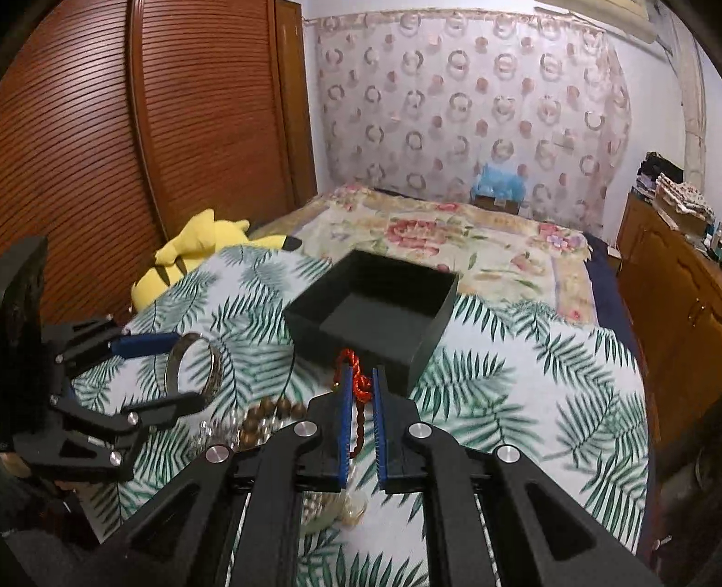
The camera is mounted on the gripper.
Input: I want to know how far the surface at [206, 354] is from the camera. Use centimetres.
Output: 29.3 cm.
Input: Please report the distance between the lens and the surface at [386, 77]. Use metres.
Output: 1.622 m.
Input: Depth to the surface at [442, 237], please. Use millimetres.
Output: 1090 mm.
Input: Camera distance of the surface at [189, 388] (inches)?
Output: 10.0 in.
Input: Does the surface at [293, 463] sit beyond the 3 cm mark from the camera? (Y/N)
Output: Y.
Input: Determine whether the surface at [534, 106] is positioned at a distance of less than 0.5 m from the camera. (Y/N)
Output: N.
